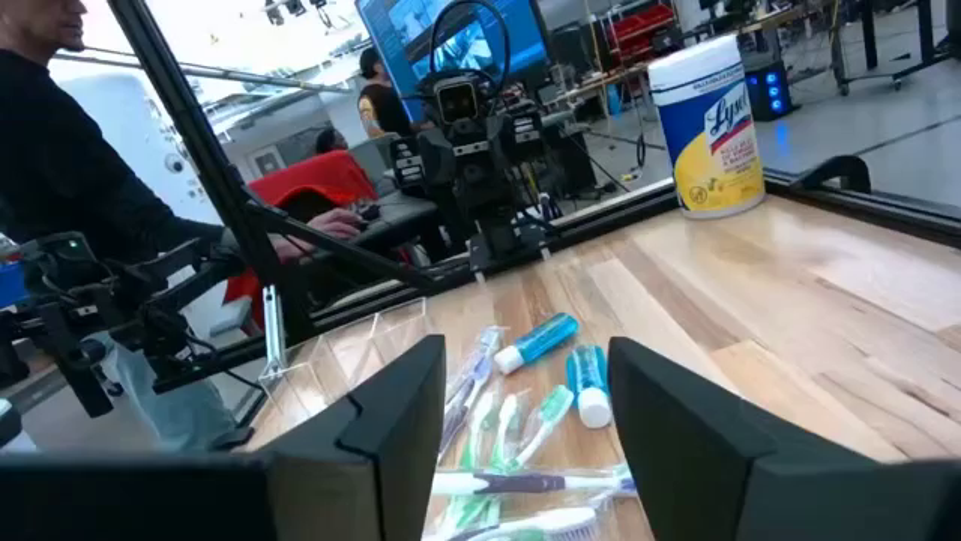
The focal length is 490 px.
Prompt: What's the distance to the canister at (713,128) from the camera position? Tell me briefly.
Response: The estimated depth of the canister at (713,128) from the camera is 59.5 cm.

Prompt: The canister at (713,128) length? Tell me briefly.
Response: Lengthwise, the canister at (713,128) comes in at around 21.7 cm.

